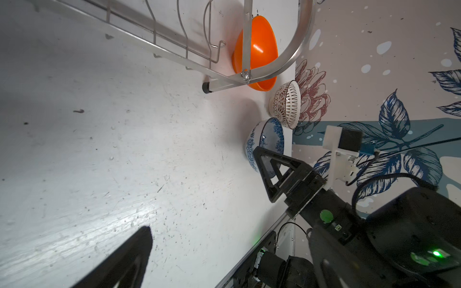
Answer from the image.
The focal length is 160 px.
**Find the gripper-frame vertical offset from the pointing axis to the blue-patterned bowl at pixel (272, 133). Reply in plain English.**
The up/down move of the end effector in its own frame that lines it up with the blue-patterned bowl at pixel (272, 133) is 0.057 m down.

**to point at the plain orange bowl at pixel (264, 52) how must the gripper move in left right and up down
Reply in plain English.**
The move is 0.074 m to the right and 0.090 m up.

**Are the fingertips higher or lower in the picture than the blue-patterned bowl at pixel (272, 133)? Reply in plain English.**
In the picture, the fingertips appear lower than the blue-patterned bowl at pixel (272, 133).

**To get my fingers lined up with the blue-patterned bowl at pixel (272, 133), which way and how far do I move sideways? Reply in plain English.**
It comes to 0.097 m to the right.

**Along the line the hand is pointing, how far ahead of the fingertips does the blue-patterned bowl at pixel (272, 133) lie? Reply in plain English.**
Estimated 0.259 m.

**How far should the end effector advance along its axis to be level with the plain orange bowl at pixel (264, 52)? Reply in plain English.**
Something like 0.298 m.

